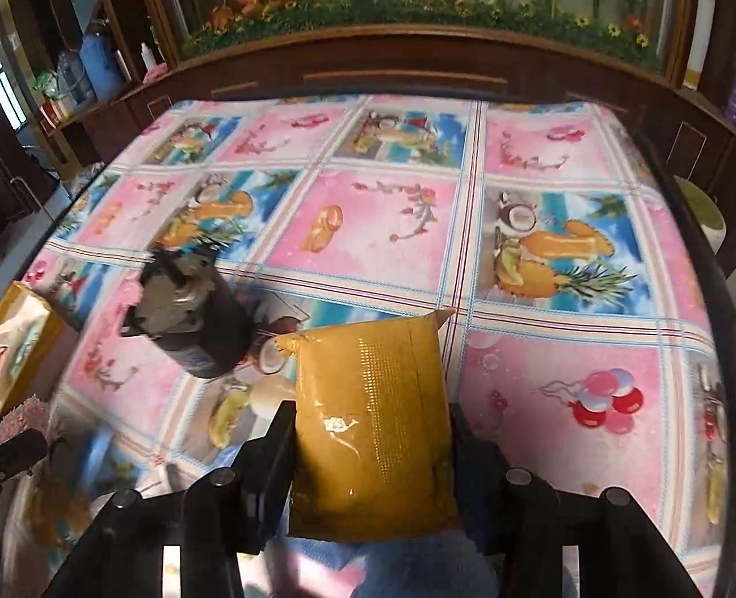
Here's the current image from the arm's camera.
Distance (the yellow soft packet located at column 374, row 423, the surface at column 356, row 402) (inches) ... 0.3
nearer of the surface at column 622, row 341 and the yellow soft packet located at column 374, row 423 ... yellow soft packet located at column 374, row 423
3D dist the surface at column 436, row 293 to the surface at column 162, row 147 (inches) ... 16.8
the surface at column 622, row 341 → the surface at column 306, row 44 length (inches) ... 48.1
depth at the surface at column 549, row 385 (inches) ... 6.1
